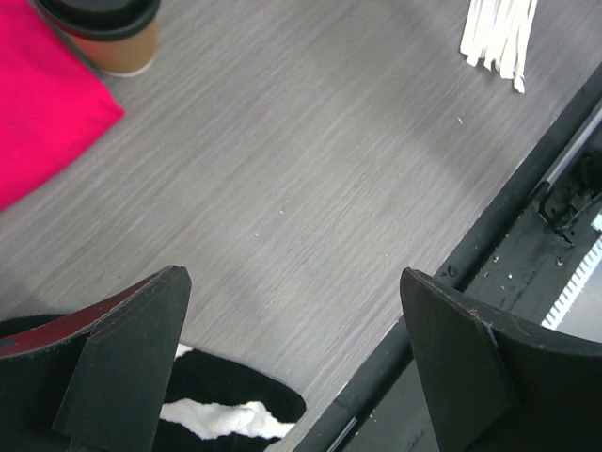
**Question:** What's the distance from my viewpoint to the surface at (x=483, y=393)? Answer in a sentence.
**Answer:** By my estimate, the surface at (x=483, y=393) is 8.3cm from the camera.

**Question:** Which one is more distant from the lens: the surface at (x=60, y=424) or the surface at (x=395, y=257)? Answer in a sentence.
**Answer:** Depth comparison of the surface at (x=60, y=424) and the surface at (x=395, y=257): the farther is the surface at (x=395, y=257).

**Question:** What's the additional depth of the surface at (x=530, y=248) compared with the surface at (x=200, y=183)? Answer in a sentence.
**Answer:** With the surface at (x=200, y=183) set to zero depth, the surface at (x=530, y=248) sits at 9.5cm.

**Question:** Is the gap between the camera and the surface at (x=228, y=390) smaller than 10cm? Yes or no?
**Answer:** No

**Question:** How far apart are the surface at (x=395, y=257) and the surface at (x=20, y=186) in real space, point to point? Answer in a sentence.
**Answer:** The actual distance between the surface at (x=395, y=257) and the surface at (x=20, y=186) is close to 36.2cm.

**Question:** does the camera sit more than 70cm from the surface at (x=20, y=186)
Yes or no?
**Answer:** No

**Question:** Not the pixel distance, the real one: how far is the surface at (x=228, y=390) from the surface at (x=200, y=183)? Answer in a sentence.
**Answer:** The 3D distance between the surface at (x=228, y=390) and the surface at (x=200, y=183) comes to 19.6cm.

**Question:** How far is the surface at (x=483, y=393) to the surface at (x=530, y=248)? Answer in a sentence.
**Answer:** The surface at (x=530, y=248) lies at a distance from the surface at (x=483, y=393) of about 44.4cm.

